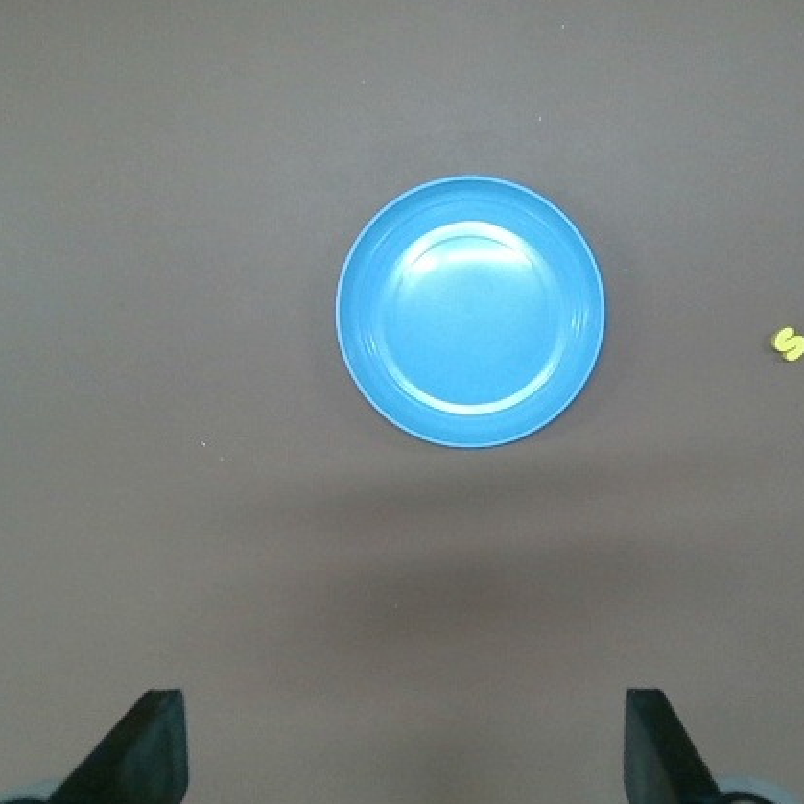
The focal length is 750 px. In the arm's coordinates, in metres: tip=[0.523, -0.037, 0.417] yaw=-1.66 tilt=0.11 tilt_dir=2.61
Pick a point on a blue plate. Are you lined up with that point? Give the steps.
Blue plate: at (472, 283)
Where the gripper would land: (467, 404)
Error right in the image ≈ 0.005 m
Error up in the image ≈ 0.092 m
Image right, in the arm's axes = (cos(yaw), sin(yaw)) = (cos(-1.66), sin(-1.66)) = (-0.089, -0.996)
Image up, in the arm's axes = (-sin(yaw), cos(yaw)) = (0.996, -0.089)
Move = error right × image right + error up × image up = 0.005 × (-0.089, -0.996) + 0.092 × (0.996, -0.089) = (0.091, -0.013) m
New position = tip + move = (0.523, -0.037) + (0.091, -0.013) = (0.614, -0.050) m
Distance to move = √(0.091² + (-0.013)²) = 0.092 m
Lined up (within 0.02 m)? 0.092 ≥ 0.02, so no
